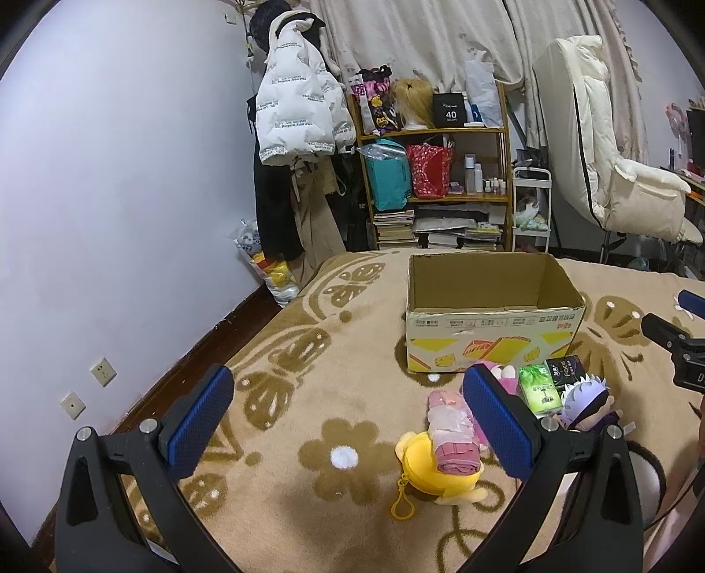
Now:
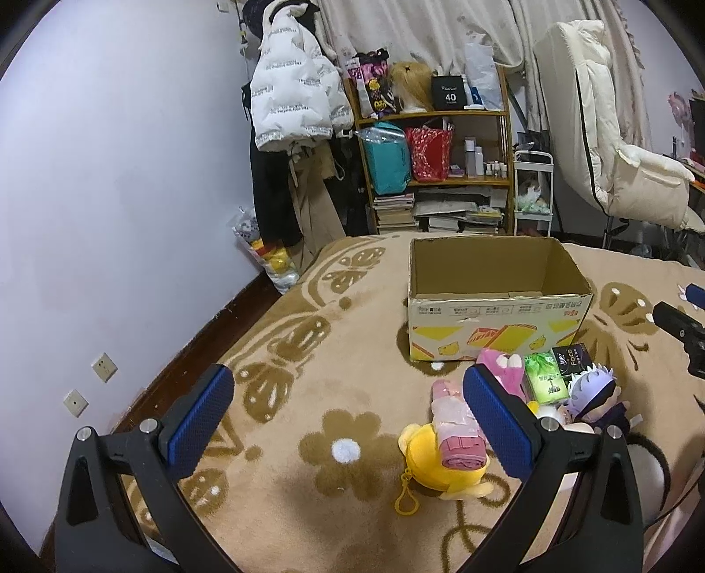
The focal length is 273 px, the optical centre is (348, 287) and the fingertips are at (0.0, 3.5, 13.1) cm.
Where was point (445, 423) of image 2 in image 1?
[441, 430]
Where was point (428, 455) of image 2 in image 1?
[423, 461]
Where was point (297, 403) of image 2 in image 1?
[297, 411]
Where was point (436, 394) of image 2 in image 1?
[432, 404]
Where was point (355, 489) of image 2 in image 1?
[353, 494]
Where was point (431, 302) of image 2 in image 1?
[428, 315]
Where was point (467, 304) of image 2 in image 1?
[463, 317]
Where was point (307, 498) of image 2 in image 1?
[305, 502]
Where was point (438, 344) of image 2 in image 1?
[434, 356]
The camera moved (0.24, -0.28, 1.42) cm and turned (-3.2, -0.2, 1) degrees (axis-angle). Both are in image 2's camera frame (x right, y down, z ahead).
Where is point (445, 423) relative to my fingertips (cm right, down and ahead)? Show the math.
In image 1: (441, 430)
Lens distortion: too large to triangulate
Depth by eye ≈ 22.8 cm
Right of the camera ≈ 9.4 cm
Down from the camera ≈ 13.1 cm
From the fingertips = (right, down, depth) − fingertips = (9.4, 13.1, 22.8) − (0.0, 3.5, 13.1) = (9.4, 9.6, 9.7) cm
Between the fingers? no
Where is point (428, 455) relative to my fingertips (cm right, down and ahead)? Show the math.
In image 1: (423, 461)
Lens distortion: too large to triangulate
Depth by eye ≈ 21.2 cm
Right of the camera ≈ 7.4 cm
Down from the camera ≈ 15.6 cm
From the fingertips = (right, down, depth) − fingertips = (7.4, 15.6, 21.2) − (0.0, 3.5, 13.1) = (7.4, 12.1, 8.1) cm
Between the fingers? no
